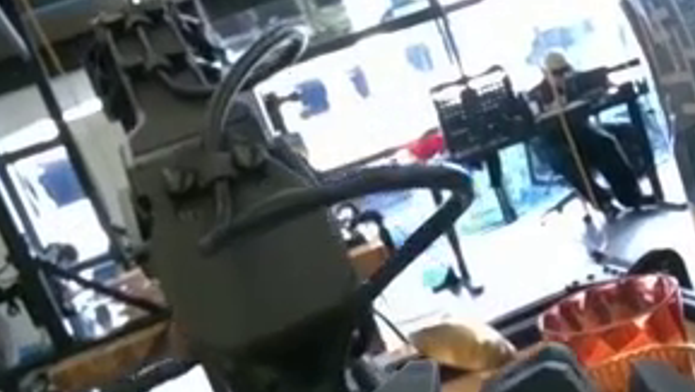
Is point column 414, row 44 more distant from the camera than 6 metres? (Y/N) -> N.
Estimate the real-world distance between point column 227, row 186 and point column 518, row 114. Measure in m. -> Around 3.77 metres.
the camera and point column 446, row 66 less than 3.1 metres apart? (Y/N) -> N.
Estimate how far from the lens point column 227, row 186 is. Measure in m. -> Around 0.27 metres.
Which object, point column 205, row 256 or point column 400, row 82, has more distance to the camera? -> Point column 400, row 82.
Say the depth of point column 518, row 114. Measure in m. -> Around 3.91 metres.
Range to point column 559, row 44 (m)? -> Around 4.13 metres.
